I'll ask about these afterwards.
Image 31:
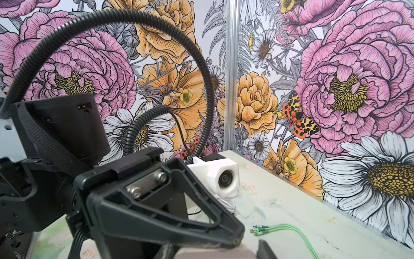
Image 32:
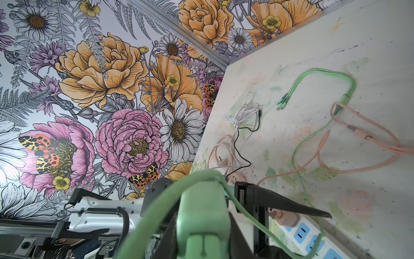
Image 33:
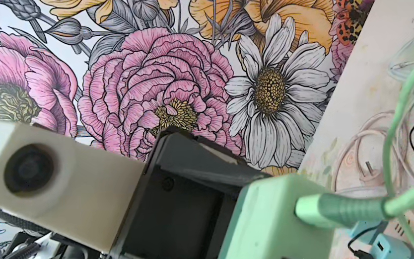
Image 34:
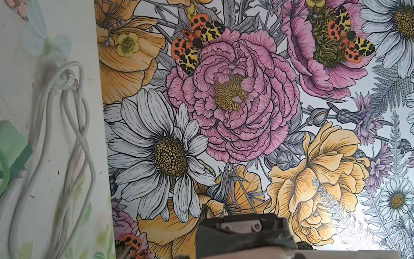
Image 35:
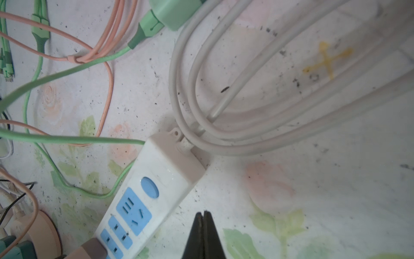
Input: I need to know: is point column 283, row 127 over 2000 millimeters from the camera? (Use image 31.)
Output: nope
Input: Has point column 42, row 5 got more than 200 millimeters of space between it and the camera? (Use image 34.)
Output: yep
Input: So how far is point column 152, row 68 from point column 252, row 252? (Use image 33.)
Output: 671 millimeters
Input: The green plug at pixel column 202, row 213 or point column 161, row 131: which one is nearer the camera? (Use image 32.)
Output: the green plug at pixel column 202, row 213
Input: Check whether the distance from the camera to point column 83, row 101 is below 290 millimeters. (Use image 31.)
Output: yep
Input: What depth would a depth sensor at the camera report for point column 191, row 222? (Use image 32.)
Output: 66 millimeters
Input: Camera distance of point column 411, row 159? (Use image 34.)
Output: 632 millimeters
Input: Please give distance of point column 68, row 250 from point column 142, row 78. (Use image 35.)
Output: 317 millimeters
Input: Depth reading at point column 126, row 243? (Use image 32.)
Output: 63 millimeters
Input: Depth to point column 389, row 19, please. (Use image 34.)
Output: 622 millimeters
